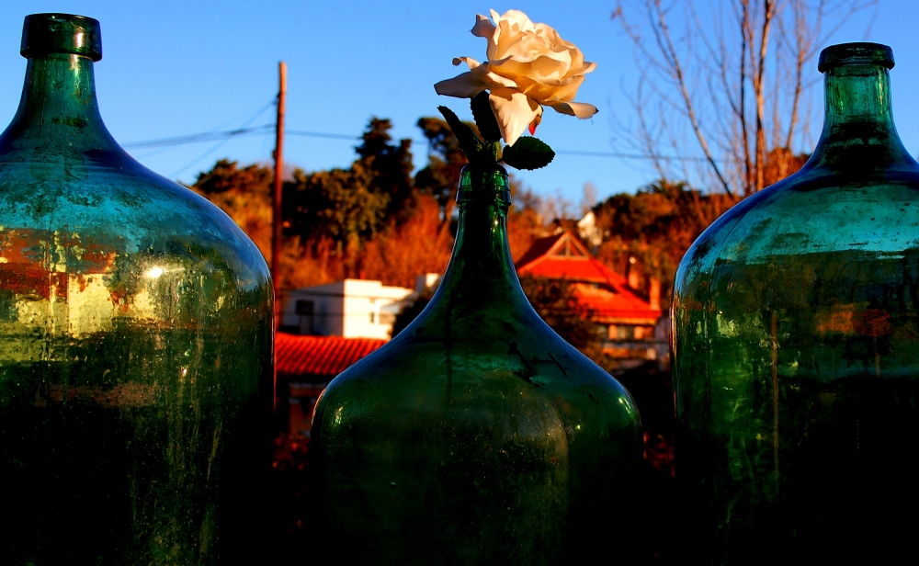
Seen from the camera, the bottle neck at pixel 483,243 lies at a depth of 118.4 centimetres.
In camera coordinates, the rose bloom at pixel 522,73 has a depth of 116.8 centimetres.
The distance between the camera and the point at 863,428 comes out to 113.5 centimetres.
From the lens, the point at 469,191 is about 118.4 centimetres away.
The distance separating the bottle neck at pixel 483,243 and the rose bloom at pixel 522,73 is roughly 14.4 centimetres.
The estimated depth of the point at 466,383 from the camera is 115.2 centimetres.
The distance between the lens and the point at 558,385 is 115.6 centimetres.
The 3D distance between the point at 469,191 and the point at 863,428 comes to 37.3 centimetres.
